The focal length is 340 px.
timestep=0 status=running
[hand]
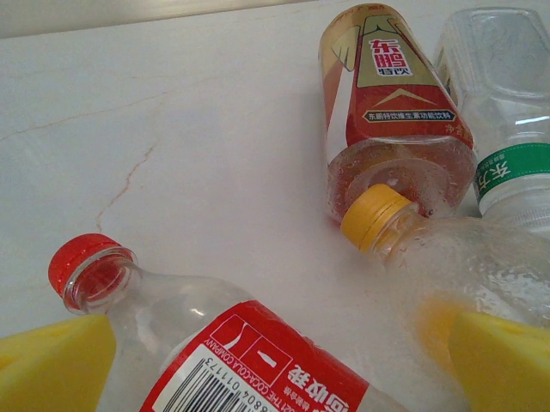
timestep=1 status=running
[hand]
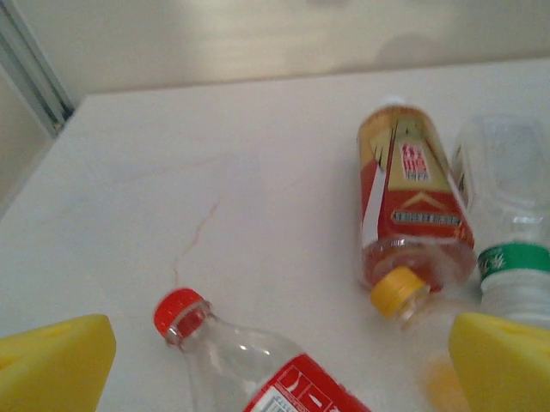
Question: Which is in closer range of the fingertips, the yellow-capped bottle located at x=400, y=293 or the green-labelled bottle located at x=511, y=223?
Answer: the yellow-capped bottle

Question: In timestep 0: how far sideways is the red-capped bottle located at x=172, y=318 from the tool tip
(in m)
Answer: left by 0.047 metres

